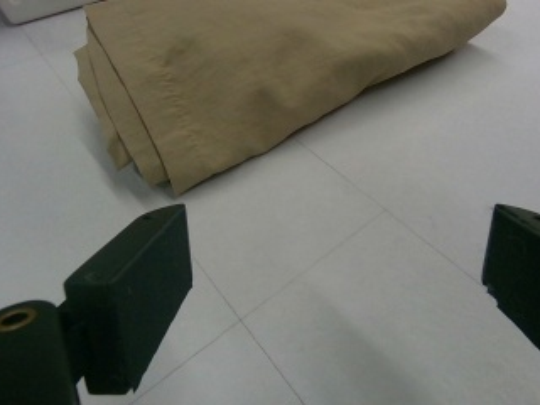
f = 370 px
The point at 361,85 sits 22 cm from the camera.
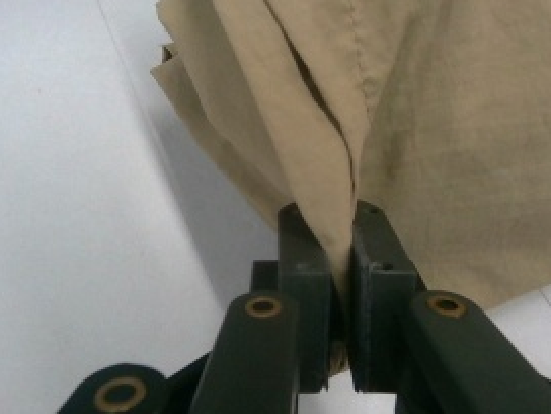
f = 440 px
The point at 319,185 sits 9 cm from the camera.
